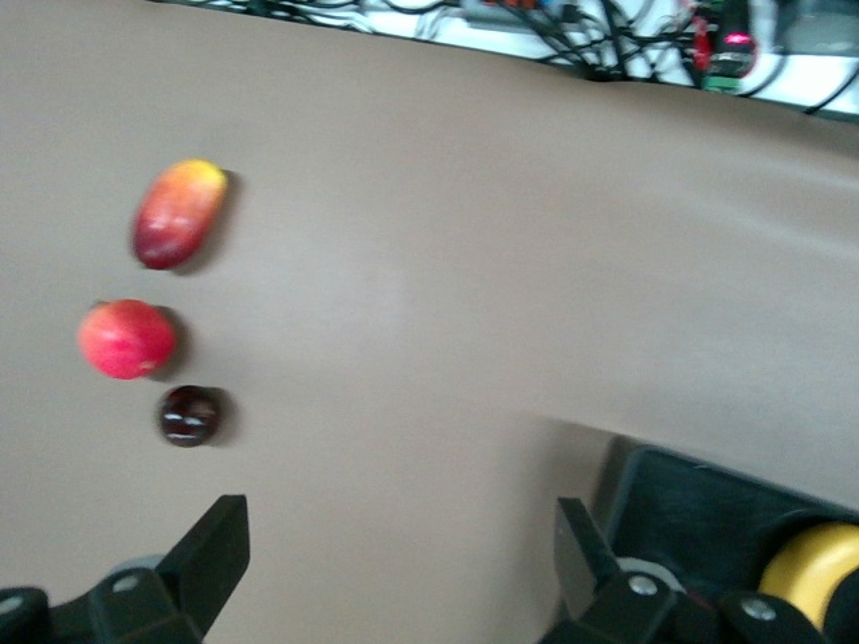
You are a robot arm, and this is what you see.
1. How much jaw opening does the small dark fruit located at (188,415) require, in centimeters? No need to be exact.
Approximately 6cm.
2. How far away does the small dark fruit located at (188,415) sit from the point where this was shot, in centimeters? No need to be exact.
Roughly 49cm.
